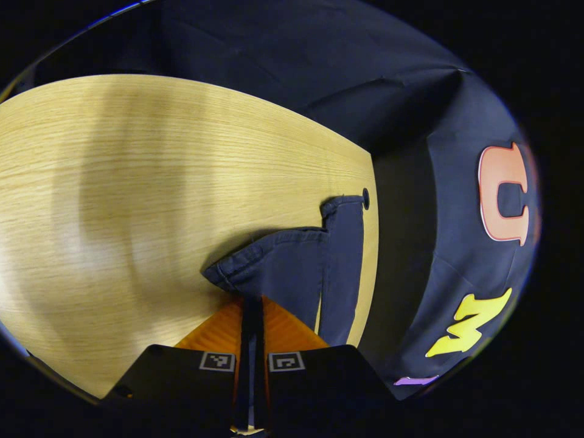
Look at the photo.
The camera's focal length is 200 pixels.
Between the bench at pixel [112, 182] and the cuff at pixel [283, 261], which is further from where the shot was taken?
the cuff
Between the surface at [107, 160] and the surface at [198, 320], which is further from where the shot was taken?
the surface at [198, 320]
Between the surface at [126, 260] and the surface at [362, 236], which is further from where the shot was taken?
the surface at [362, 236]
What is the depth value of the surface at [208, 277]?
12.5 cm
Give the depth of the surface at [190, 239] relative to the camera.
12.0 cm
Could you work out the distance between the cuff at pixel [283, 261] and the bench at pixel [112, 182]?
15.5 cm
Camera distance of the surface at [190, 83]?
10.9 cm
